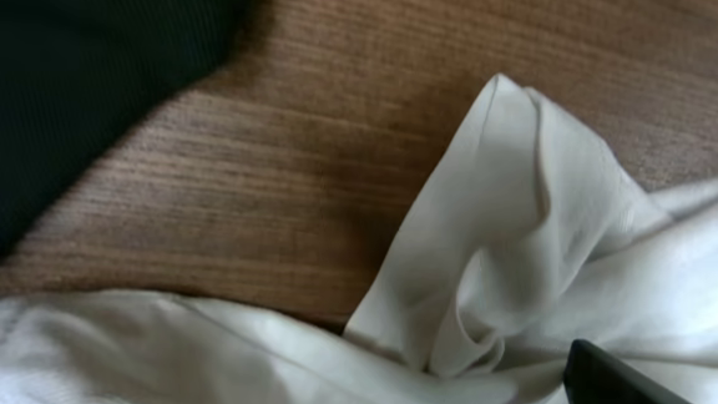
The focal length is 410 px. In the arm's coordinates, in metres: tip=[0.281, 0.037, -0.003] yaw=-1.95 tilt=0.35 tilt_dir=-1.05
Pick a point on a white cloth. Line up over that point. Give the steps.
White cloth: at (544, 257)
Where the gripper would land: (385, 335)
Error right in the image ≈ 0.043 m
Error up in the image ≈ 0.020 m
Image right, in the arm's axes = (cos(yaw), sin(yaw)) = (cos(-1.95), sin(-1.95)) = (-0.370, -0.929)
Image up, in the arm's axes = (-sin(yaw), cos(yaw)) = (0.929, -0.370)
Move = error right · image right + error up · image up = 0.043 · (-0.370, -0.929) + 0.020 · (0.929, -0.370) = (0.003, -0.047) m
Goal = tip + move = (0.281, 0.037) + (0.003, -0.047) = (0.284, -0.010) m
Distance to move = √(0.003² + (-0.047)²) = 0.047 m
Lined up already (within 0.02 m)? 0.047 ≥ 0.02, so no
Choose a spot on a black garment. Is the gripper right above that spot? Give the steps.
Black garment: at (104, 49)
Where the gripper would land: (385, 335)
Error right in the image ≈ -0.055 m
Error up in the image ≈ 0.067 m
Image right, in the arm's axes = (cos(yaw), sin(yaw)) = (cos(-1.95), sin(-1.95)) = (-0.370, -0.929)
Image up, in the arm's axes = (-sin(yaw), cos(yaw)) = (0.929, -0.370)
Move = error right · image right + error up · image up = -0.055 · (-0.370, -0.929) + 0.067 · (0.929, -0.370) = (0.083, 0.026) m
Goal = tip + move = (0.281, 0.037) + (0.083, 0.026) = (0.364, 0.063) m
Distance to move = √(0.083² + 0.026²) = 0.087 m
Lined up (within 0.02 m)? 0.087 ≥ 0.02, so no
